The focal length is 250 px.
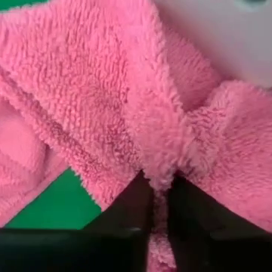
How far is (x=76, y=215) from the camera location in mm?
124

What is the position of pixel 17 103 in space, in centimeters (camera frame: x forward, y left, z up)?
(10.3, 5.1, 1.4)

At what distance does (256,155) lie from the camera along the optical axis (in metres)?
0.121

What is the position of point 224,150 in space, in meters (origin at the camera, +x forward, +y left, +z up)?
(0.117, -0.041, -0.007)

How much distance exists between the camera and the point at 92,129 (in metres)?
0.105

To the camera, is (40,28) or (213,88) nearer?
(40,28)

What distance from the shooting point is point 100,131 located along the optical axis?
10.6cm

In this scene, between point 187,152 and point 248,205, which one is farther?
point 248,205

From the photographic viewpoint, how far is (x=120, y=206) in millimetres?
70

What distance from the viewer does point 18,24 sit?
0.100 m

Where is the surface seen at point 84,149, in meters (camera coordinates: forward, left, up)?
(0.108, 0.023, -0.006)

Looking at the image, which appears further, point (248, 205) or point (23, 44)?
point (248, 205)

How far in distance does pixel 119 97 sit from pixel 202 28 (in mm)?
45

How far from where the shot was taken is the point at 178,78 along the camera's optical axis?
0.118 metres

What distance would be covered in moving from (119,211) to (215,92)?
3.10 inches

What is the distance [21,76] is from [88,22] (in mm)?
37

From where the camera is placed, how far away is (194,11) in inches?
3.88

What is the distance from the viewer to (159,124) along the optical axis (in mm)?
98

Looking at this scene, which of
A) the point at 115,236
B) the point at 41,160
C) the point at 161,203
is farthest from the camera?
the point at 41,160

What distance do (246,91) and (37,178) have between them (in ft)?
0.351

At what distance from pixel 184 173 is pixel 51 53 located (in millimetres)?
75

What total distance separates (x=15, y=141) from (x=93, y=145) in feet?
0.131

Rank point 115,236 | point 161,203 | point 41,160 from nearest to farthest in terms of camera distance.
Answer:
point 115,236, point 161,203, point 41,160
